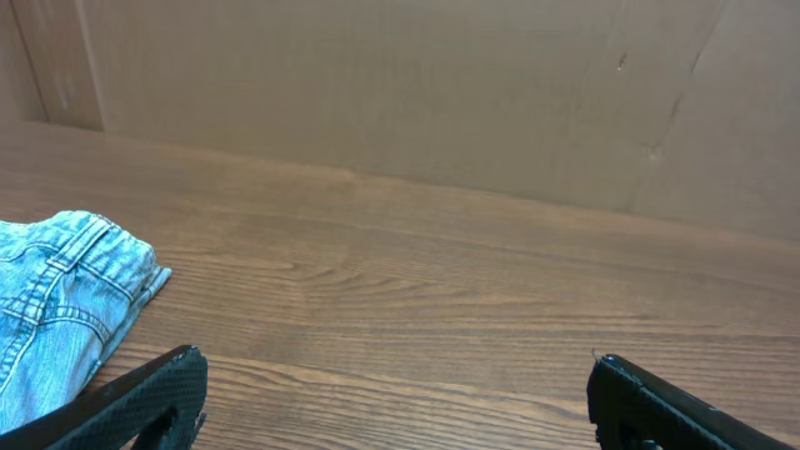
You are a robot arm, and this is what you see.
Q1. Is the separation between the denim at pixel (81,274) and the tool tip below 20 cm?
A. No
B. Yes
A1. A.

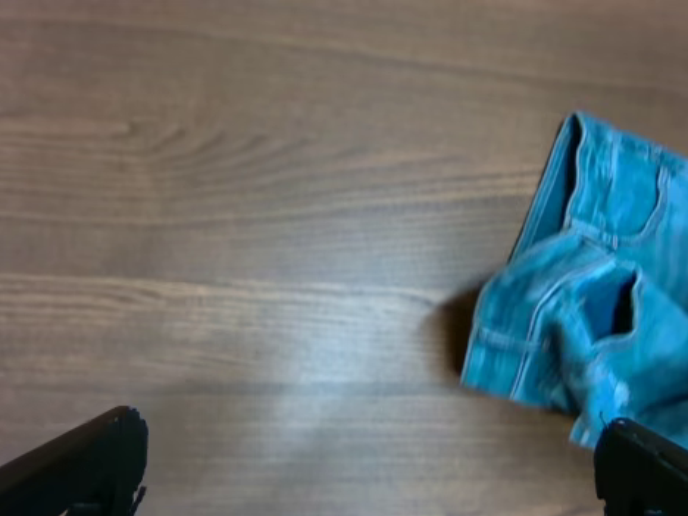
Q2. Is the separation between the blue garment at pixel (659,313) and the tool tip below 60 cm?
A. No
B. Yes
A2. B.

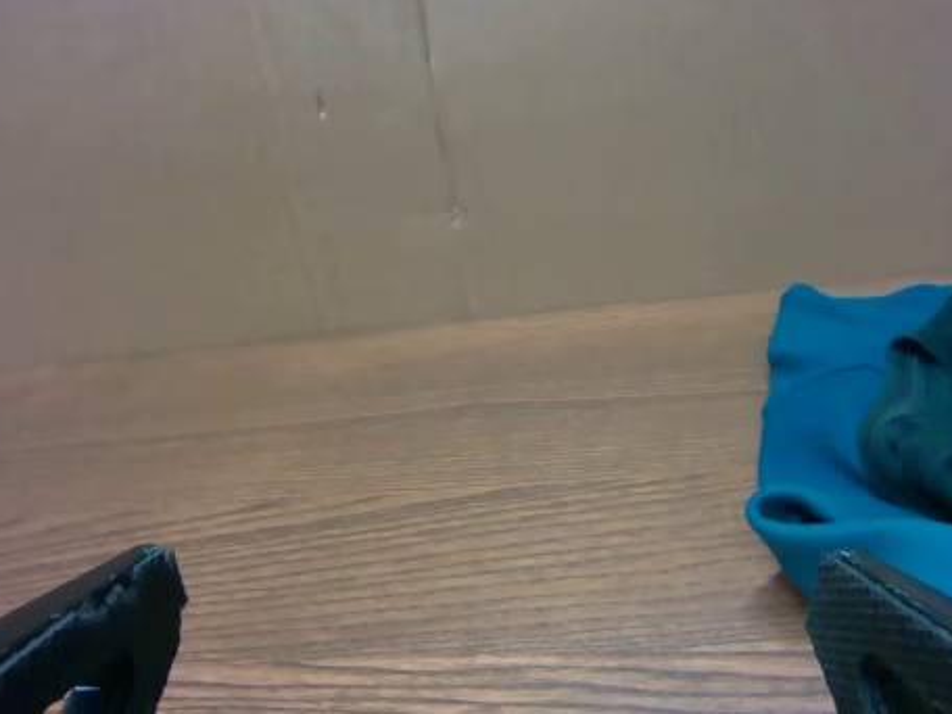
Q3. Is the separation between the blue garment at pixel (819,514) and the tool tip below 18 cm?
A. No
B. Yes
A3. A.

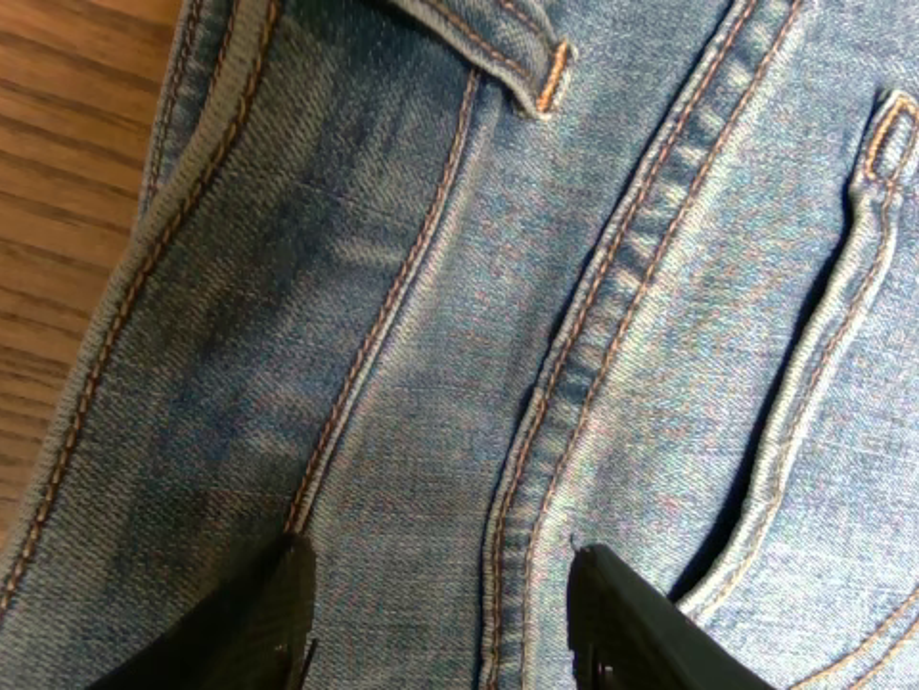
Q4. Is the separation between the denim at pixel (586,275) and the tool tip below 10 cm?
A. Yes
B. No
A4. A.

